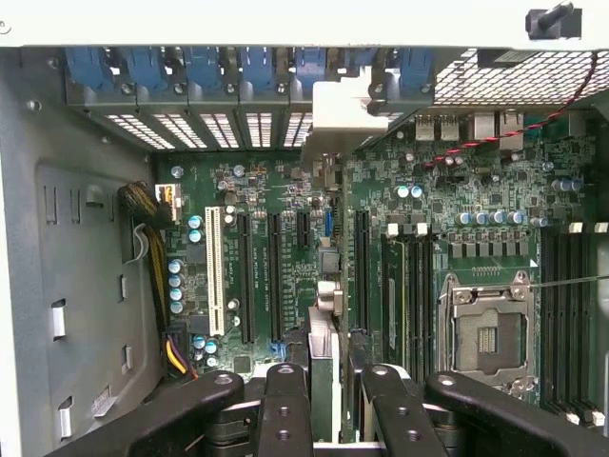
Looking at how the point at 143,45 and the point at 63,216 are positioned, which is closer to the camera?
the point at 143,45

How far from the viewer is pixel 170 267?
250 mm

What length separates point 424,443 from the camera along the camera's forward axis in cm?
7.2

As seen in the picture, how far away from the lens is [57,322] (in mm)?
136

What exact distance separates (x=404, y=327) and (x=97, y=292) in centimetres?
20.0

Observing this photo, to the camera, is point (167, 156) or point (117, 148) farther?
point (167, 156)

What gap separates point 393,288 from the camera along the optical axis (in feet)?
0.879

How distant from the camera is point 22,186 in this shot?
120mm

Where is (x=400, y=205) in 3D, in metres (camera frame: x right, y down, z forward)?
(0.070, -0.020, 0.270)

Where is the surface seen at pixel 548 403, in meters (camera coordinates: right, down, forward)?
(0.187, 0.130, 0.282)

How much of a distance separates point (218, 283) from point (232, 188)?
0.065m

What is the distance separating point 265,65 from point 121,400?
177 millimetres

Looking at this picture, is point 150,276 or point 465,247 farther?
point 465,247

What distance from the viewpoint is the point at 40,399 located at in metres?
0.126

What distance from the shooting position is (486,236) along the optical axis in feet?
0.905

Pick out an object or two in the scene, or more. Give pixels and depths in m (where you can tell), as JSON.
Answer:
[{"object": "processor socket", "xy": [490, 328], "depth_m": 0.278}, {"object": "green motherboard", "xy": [285, 190], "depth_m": 0.262}, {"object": "gpu", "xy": [324, 314]}]

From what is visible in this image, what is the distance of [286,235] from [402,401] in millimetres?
182

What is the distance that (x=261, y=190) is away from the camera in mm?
261
